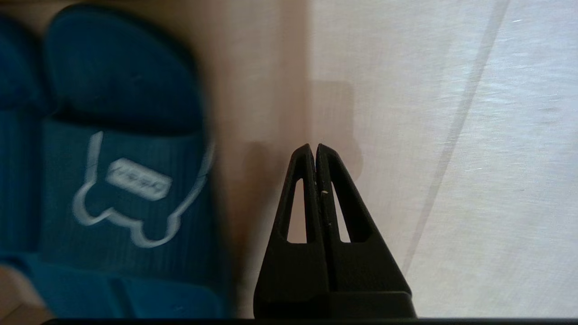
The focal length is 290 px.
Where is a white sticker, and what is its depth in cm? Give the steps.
Location: (133, 177)
Endpoints: (109, 167), (167, 192)
Apparent size = √((167 − 109)² + (192 − 167)²) = 63 px
Physical size ≈ 3.8 cm
Distance = focal length × physical size ÷ apparent size = 290 × 3.8 ÷ 63 = 17.5 cm
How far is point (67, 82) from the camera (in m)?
0.19
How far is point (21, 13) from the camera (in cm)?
18.9
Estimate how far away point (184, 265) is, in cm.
18.6
